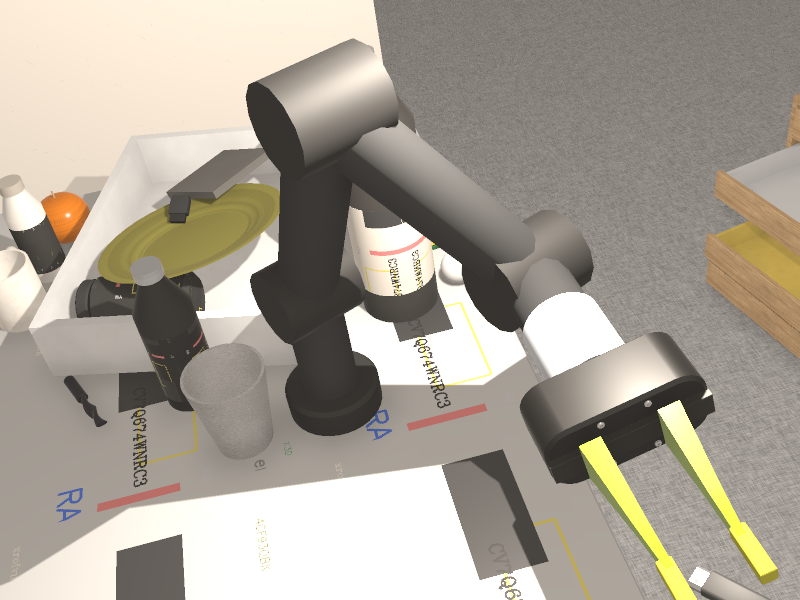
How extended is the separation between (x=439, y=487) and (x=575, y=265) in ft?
0.852

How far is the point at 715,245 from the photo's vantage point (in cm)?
211.6

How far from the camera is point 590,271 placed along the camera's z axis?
2.523ft

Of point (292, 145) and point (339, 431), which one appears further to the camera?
point (339, 431)

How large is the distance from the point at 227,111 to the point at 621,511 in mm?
1234

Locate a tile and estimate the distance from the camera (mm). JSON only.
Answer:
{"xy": [220, 173], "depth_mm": 1213}

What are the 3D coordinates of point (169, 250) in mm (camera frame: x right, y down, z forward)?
(-275, -59, 1117)

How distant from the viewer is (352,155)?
65.6cm

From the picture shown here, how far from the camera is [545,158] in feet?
9.019

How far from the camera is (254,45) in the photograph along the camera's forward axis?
158.2 centimetres

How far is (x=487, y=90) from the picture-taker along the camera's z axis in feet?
10.175

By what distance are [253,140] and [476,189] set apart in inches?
25.79

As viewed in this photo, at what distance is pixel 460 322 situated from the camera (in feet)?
3.436

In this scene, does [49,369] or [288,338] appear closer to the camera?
[288,338]

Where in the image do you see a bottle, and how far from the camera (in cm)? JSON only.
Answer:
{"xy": [31, 228], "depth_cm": 115.6}

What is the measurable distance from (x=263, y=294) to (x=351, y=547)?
9.54 inches

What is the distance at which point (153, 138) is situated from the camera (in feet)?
4.288

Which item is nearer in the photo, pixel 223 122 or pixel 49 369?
pixel 49 369

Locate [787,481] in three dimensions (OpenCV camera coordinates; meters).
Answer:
(0.744, 0.348, 1.795)
